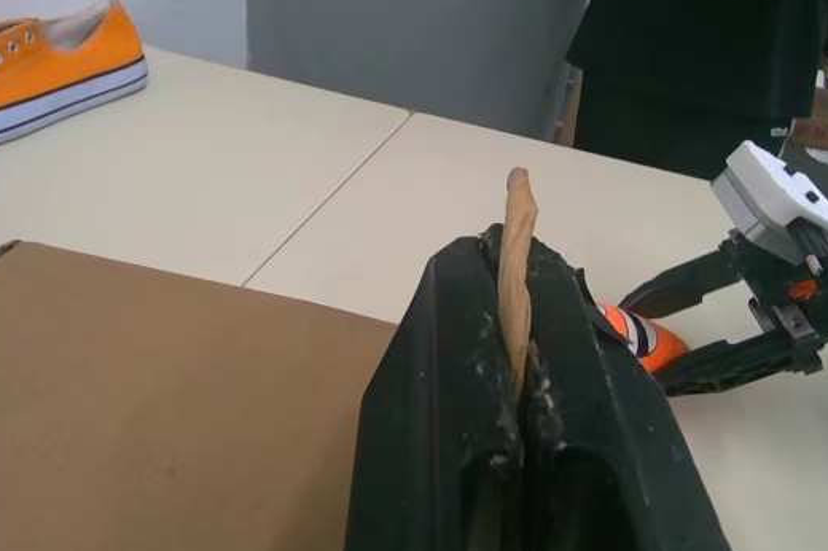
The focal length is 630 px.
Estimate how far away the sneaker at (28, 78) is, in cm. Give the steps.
Real size ≈ 8.8 cm
Endpoints: (9, 21), (44, 125)
Size in pixels = √((44 - 9)² + (125 - 21)²) = 110 px
Depth = focal length · real size / size in pixels = 630 · 8.8 / 110 = 50.4 cm
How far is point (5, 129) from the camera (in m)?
0.478
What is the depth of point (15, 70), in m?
0.497
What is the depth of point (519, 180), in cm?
9.8
